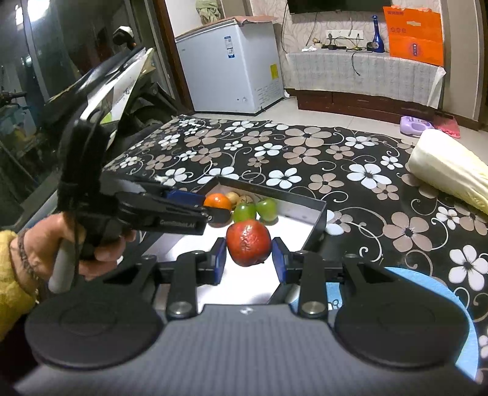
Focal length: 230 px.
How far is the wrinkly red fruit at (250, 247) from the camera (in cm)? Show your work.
Actual size ≈ 2.8 cm
Edges: (243, 221), (255, 264)
Size in pixels = sqrt((255 - 243)^2 + (264 - 221)^2) = 45 px
Depth = focal length * actual size / size in pixels = 230 * 2.8 / 45 = 14.3 cm
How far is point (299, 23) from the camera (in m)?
1.647
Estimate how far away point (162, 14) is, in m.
1.604
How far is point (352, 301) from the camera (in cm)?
5.4
